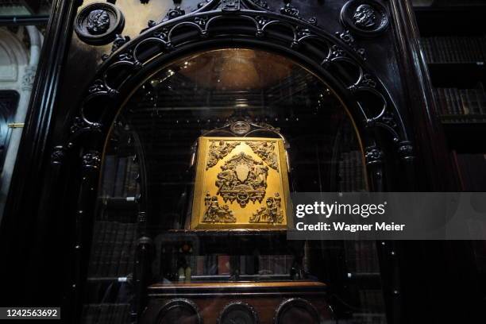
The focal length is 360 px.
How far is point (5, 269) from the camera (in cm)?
120.2
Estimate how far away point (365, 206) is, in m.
1.315
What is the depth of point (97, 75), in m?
1.455
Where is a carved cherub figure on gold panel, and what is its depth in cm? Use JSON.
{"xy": [217, 211], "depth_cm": 152.7}
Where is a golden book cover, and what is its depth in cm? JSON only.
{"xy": [241, 184], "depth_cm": 157.6}
